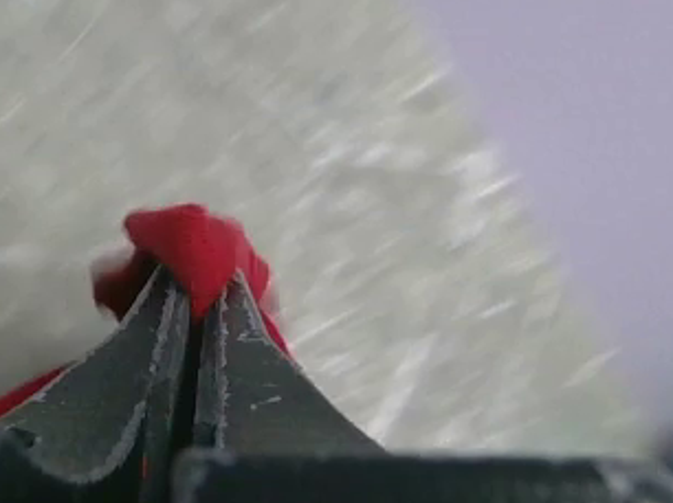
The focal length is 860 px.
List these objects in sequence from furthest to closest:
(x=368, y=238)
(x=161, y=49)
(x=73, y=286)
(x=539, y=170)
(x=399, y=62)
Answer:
(x=539, y=170), (x=399, y=62), (x=368, y=238), (x=161, y=49), (x=73, y=286)

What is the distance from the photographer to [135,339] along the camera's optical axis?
105mm

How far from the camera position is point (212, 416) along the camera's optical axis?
0.275 feet

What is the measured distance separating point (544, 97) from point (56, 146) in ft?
1.21

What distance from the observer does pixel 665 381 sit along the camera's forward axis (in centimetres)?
74.8

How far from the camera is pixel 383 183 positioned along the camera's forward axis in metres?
0.58

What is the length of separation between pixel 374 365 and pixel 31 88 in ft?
0.89

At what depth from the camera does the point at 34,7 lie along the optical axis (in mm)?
411

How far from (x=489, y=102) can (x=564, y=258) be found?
0.15m

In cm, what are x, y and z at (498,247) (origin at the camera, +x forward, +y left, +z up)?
(66.6, -12.0, 0.4)

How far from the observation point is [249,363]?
0.10 m

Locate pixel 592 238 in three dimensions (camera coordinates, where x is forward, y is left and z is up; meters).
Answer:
(0.693, -0.197, 0.012)

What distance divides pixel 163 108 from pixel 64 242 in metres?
0.10

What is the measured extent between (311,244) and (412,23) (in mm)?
209

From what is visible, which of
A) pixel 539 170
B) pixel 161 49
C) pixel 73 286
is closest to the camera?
pixel 73 286

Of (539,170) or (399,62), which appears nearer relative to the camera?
(399,62)

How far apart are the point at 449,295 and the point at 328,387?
0.14 m

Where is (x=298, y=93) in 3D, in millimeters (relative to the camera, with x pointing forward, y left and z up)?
(538, 25, 100)

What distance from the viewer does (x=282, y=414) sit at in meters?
0.08

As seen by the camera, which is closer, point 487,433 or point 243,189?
point 243,189

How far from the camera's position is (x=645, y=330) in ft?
2.38

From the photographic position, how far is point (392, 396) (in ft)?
1.83

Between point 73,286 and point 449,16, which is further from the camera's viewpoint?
point 449,16
